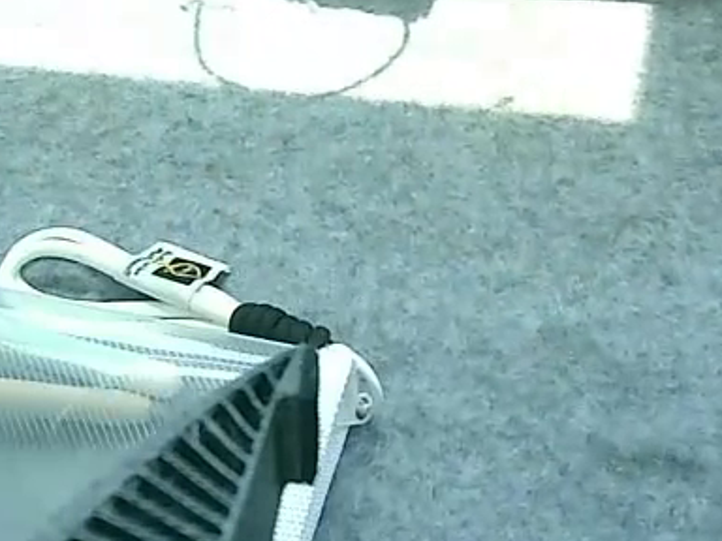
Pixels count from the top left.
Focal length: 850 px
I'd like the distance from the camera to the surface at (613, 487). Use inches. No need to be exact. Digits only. 10
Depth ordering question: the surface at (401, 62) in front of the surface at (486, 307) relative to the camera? no
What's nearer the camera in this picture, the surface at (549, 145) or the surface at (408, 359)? surface at (408, 359)
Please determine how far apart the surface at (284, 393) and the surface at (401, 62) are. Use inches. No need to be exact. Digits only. 11
